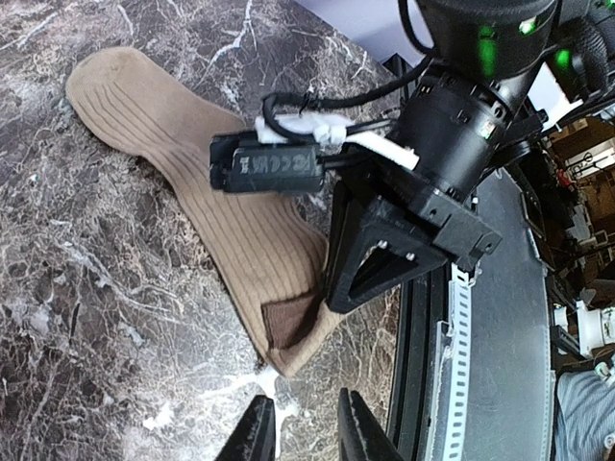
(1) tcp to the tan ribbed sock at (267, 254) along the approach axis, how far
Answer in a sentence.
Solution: For the fingertips to be even with the tan ribbed sock at (267, 254), the arm must advance 12.0 cm.
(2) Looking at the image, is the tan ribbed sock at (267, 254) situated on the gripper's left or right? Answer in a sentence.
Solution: From the hand's current position, the tan ribbed sock at (267, 254) is to the left.
